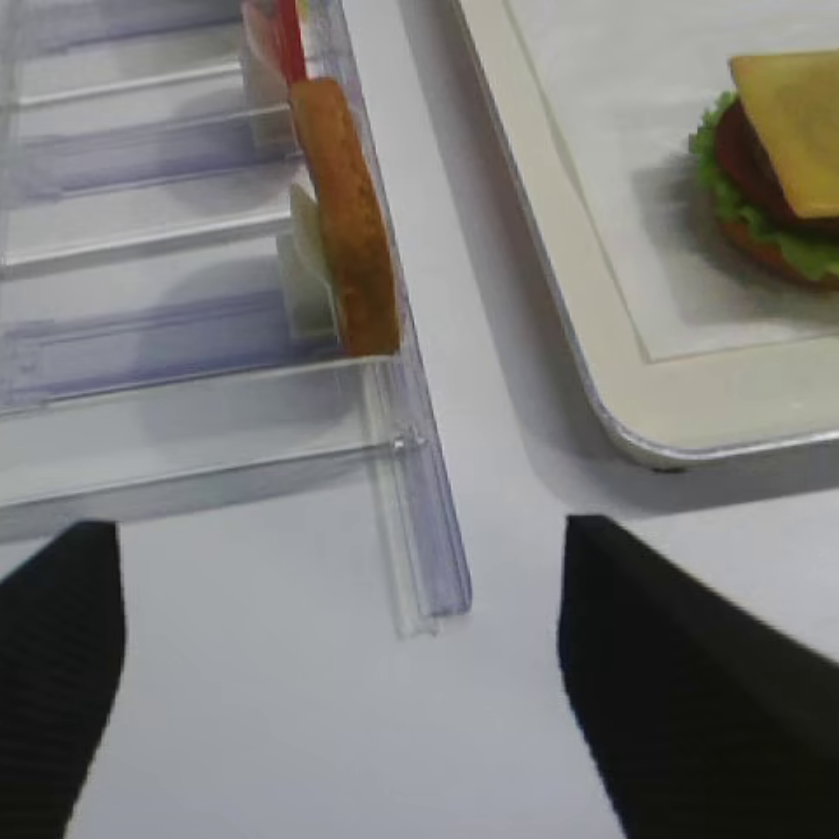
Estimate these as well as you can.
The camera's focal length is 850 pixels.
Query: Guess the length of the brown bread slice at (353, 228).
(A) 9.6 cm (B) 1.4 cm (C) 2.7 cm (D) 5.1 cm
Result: (A)
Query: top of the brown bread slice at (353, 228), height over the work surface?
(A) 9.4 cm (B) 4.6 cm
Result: (A)
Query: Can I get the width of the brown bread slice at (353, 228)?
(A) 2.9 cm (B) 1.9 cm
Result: (B)
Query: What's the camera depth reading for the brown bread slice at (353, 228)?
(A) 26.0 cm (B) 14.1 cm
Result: (A)
